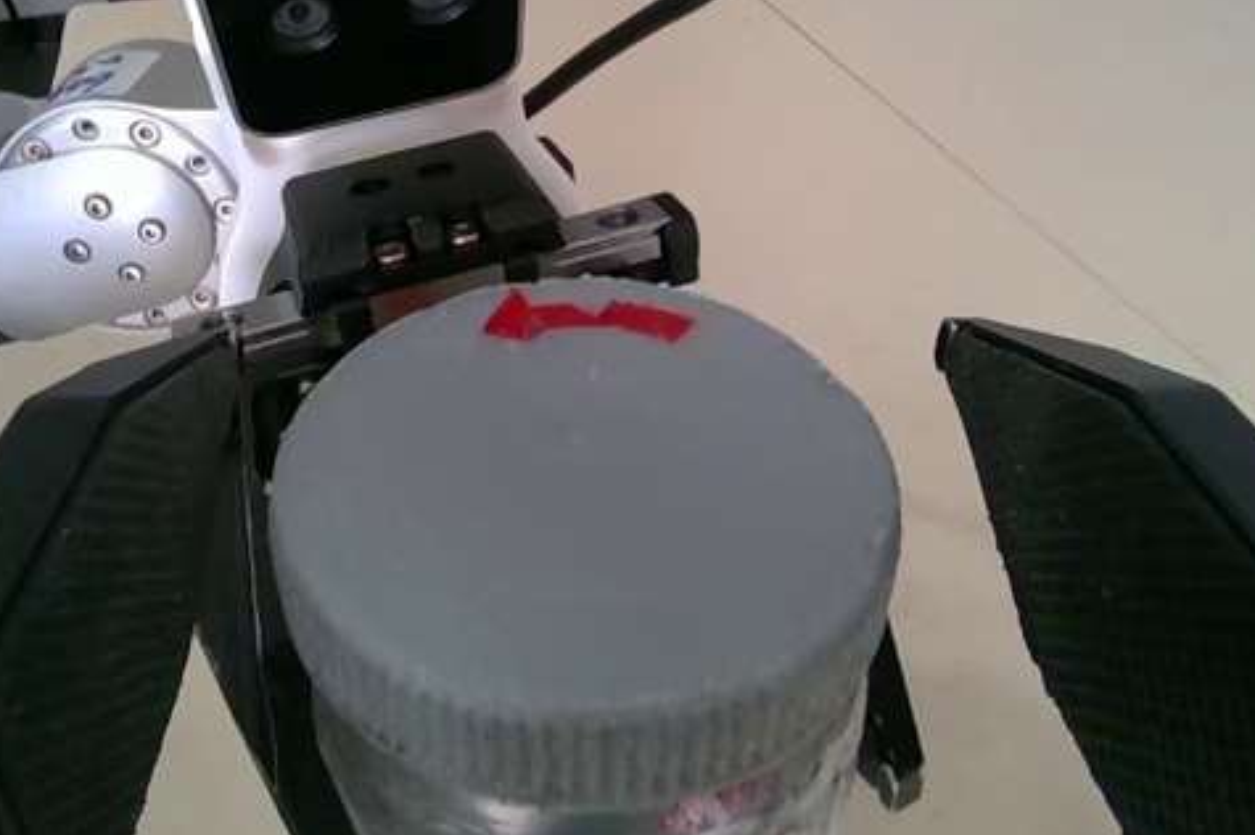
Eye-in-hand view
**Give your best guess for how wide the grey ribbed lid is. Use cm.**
4.4 centimeters

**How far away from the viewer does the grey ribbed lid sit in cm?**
7.3 centimeters

